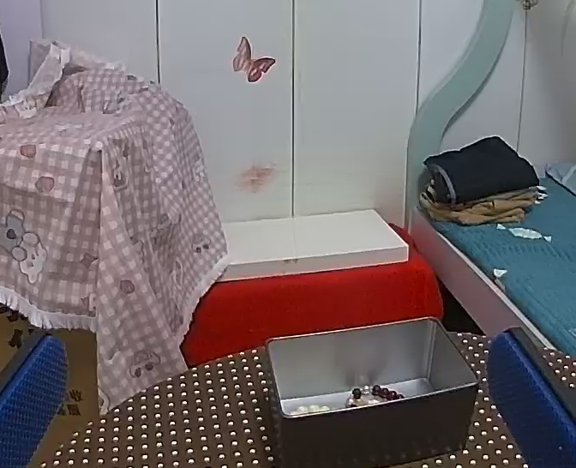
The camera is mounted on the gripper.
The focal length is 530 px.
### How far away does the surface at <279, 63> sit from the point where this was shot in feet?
~5.0 ft

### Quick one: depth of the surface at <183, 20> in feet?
~4.7 ft

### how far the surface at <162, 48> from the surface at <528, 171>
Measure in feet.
~3.8 ft

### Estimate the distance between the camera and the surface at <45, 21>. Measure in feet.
~4.5 ft

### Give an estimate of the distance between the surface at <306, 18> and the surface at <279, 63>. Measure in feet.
~0.5 ft

